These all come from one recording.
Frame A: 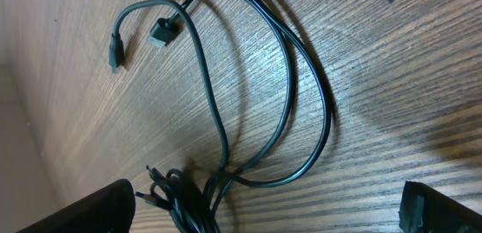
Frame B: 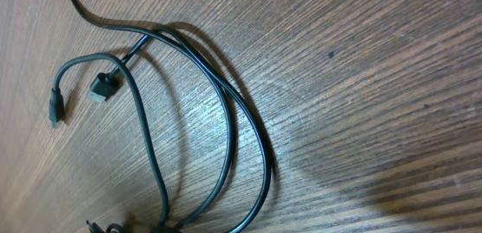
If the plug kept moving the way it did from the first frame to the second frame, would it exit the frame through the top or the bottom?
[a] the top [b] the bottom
[b]
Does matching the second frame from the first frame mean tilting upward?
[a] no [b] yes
[b]
